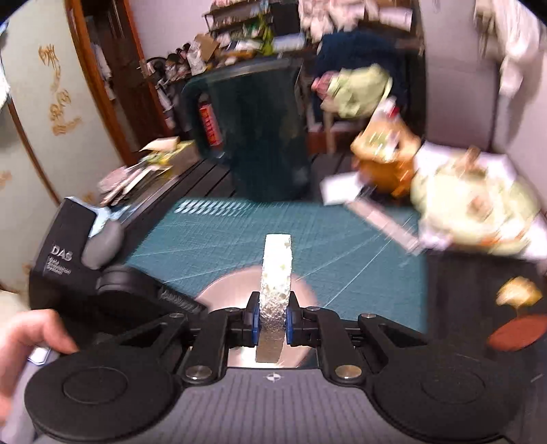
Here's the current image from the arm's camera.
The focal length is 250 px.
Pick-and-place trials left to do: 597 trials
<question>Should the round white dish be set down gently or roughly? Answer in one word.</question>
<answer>Gently</answer>
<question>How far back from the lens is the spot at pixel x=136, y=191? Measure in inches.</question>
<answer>19.9</answer>
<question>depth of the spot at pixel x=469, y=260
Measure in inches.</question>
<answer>9.8</answer>
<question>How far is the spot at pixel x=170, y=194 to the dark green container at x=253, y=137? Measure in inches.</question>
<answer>8.6</answer>
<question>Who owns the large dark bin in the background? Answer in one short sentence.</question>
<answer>The photo can't tell me who owns the bin.</answer>
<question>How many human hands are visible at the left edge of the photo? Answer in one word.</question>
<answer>One</answer>
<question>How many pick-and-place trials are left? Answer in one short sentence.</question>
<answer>There are 597 trials left to do.</answer>
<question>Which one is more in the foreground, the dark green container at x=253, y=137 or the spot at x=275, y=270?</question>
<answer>spot at x=275, y=270</answer>
